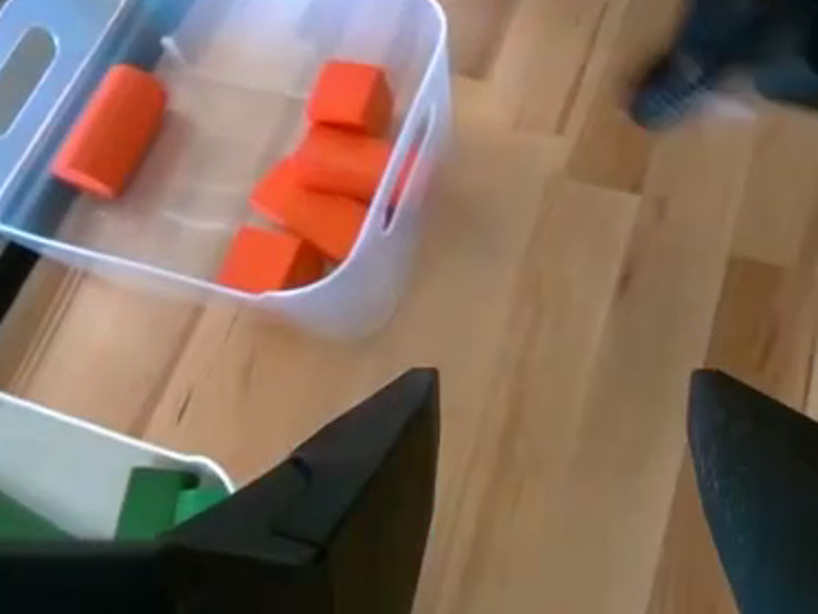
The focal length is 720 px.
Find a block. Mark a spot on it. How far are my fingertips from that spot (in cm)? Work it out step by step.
Where the fingertips would meet: pixel (576, 406), depth ≈ 11.0 cm
Block: pixel (352, 100), depth ≈ 32.2 cm
Ahead = object depth - fingertip depth = 32.2 - 11.0 = 21.2 cm
Right of the fingertips ≈ -8.1 cm
Down from the fingertips ≈ -10.1 cm
Distance = √(ahead² + right² + down²) = √(21.2² + (-8.1)² + (-10.1)²) = 24.8 cm
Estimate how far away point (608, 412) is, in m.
0.291
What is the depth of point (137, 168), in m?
0.358
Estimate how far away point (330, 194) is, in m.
0.322
